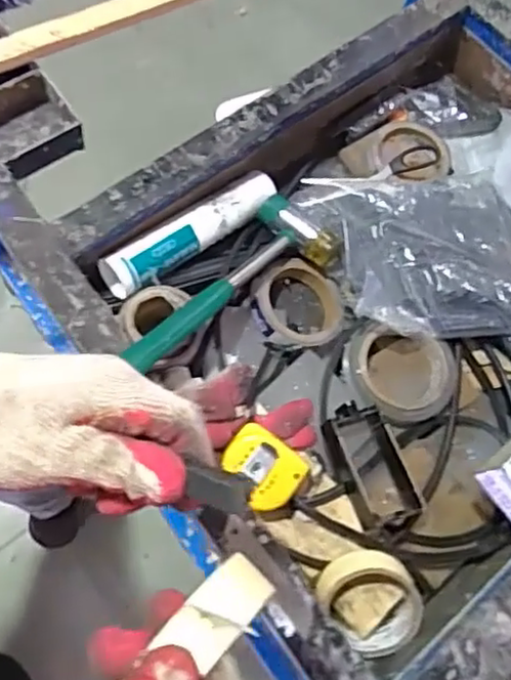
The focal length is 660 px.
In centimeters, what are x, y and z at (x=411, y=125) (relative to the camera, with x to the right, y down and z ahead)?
(19.5, -27.2, 82.7)

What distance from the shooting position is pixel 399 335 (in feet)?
2.439

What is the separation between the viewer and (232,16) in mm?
1678

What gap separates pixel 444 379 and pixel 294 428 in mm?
166

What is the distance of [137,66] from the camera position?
5.625ft

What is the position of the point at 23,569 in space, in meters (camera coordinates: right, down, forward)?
(-0.452, 0.434, 1.321)

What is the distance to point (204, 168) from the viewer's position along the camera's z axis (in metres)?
0.665

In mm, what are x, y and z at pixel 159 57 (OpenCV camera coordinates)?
(-262, -775, 1712)

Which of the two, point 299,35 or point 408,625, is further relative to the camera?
point 299,35

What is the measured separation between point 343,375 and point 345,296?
0.087 metres

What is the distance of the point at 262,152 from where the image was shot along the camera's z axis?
0.783 metres

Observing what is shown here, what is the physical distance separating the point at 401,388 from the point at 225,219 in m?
0.252

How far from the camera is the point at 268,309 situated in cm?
71.6

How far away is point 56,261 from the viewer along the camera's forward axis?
61.3 centimetres

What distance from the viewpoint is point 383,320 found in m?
0.709

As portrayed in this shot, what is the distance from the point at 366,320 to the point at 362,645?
30.0cm

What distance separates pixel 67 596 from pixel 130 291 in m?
0.859

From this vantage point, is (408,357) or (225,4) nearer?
(408,357)

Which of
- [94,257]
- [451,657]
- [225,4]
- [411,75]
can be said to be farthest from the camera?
[225,4]

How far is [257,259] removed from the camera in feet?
2.217

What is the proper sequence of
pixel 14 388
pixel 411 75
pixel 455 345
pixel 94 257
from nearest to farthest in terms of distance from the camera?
pixel 14 388, pixel 94 257, pixel 455 345, pixel 411 75

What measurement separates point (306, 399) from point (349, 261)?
0.530 feet

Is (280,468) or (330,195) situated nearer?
(280,468)
